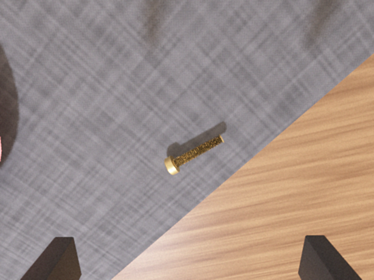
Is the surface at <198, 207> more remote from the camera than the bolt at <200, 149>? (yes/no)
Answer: yes
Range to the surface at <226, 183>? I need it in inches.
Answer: Depth: 8.0 in.
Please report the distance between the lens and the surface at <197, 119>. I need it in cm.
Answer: Approximately 18.2 cm.
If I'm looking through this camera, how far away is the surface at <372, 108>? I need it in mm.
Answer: 181 mm, roughly.
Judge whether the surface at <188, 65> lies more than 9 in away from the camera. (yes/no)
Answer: no
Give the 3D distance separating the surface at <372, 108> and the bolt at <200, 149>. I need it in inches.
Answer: roughly 5.5 in
